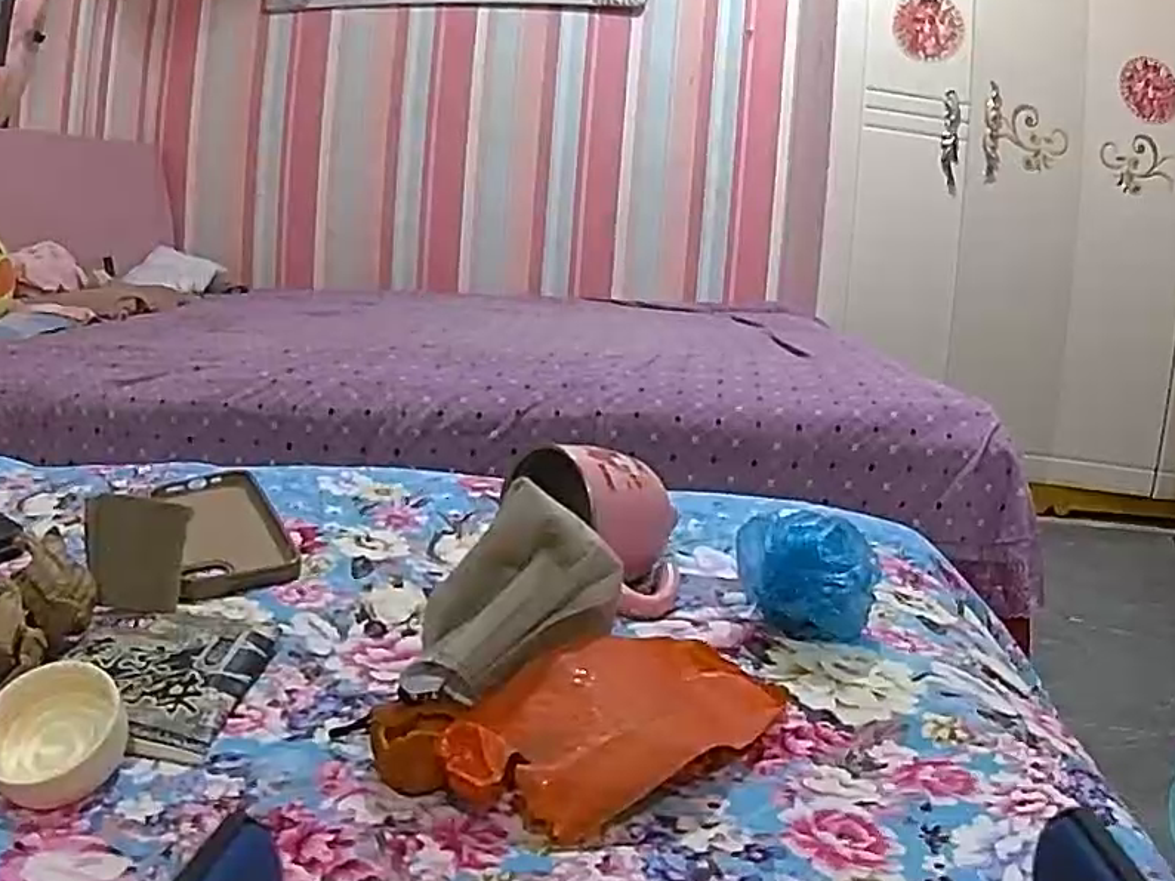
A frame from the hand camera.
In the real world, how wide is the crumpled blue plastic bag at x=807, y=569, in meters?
~0.066 meters.

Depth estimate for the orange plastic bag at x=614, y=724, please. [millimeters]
~295 millimeters.

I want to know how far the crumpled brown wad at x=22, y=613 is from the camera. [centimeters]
~31.2 centimeters.

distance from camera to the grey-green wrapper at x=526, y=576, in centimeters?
~32.0 centimeters.

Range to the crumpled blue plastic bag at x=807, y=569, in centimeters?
~40.0 centimeters.

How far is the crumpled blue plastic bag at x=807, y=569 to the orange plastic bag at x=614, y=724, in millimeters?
~141 millimeters.

